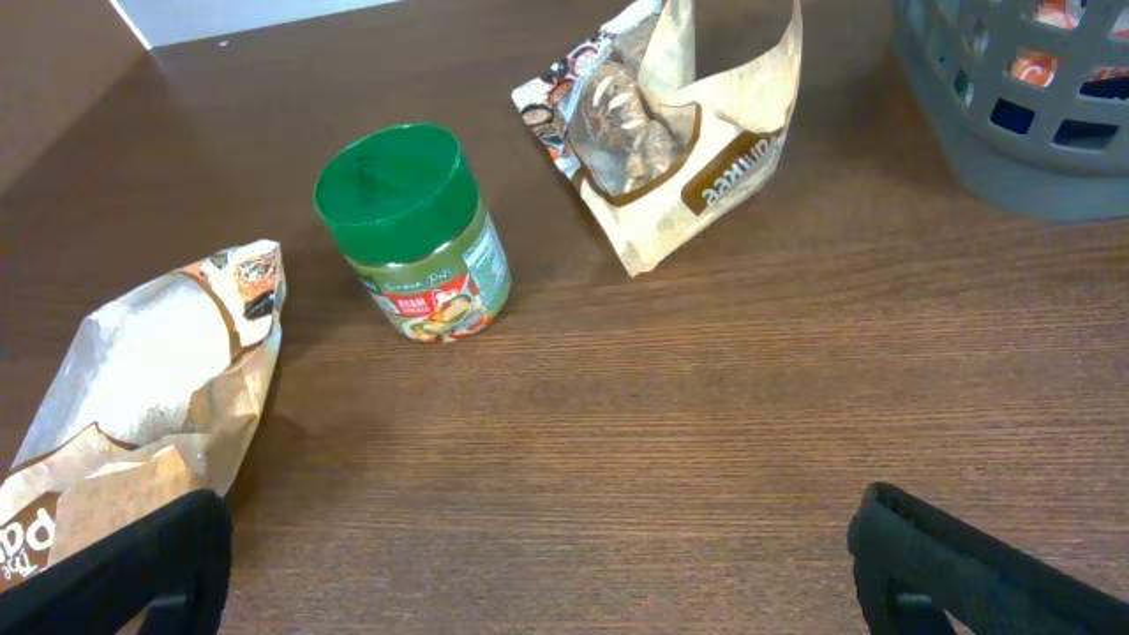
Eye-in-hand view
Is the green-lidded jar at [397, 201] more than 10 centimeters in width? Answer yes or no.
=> No.
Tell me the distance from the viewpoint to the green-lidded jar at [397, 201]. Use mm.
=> ~229 millimeters.
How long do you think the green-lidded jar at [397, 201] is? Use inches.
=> ~4.0 inches.
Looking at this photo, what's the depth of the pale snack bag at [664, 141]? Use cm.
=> ~29.5 centimeters.
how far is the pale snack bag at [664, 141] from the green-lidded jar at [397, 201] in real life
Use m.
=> ~0.142 meters.
